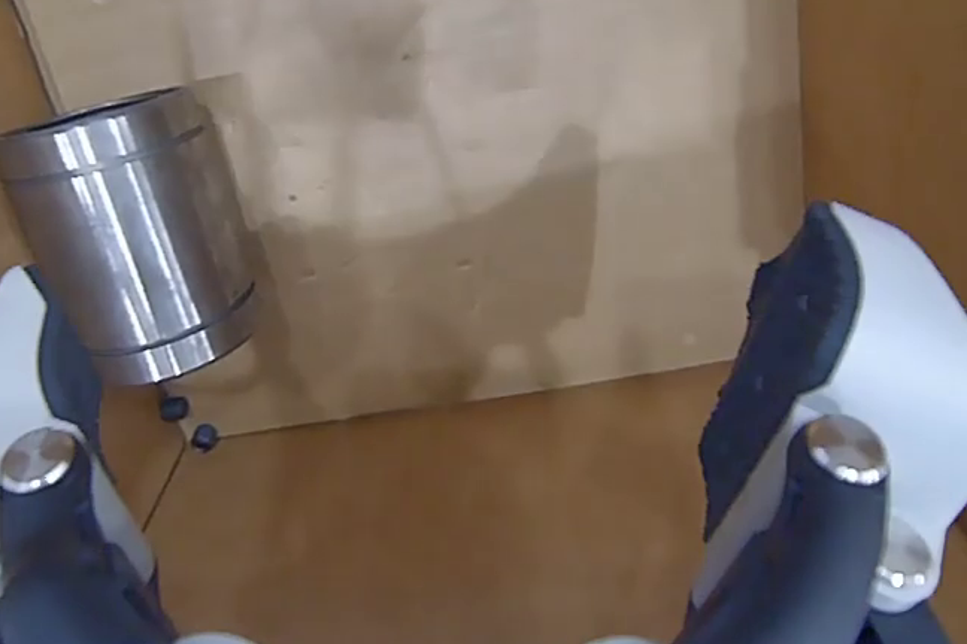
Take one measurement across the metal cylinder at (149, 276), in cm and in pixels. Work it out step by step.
Physical size ~ 7.0 cm
Edge pixels: (94, 109), (182, 373)
Apparent size = sqrt((182 - 94)**2 + (373 - 109)**2) = 278 px
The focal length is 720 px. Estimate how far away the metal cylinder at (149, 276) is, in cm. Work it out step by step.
Distance from the camera = focal length * physical size / apparent size = 720 * 7.0 / 278 = 18.1 cm
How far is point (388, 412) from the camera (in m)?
0.248
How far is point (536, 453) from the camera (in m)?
0.218
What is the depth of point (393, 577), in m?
0.187
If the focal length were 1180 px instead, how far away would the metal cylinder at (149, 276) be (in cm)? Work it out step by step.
Distance from the camera = focal length * physical size / apparent size = 1180 * 7.0 / 278 = 29.7 cm
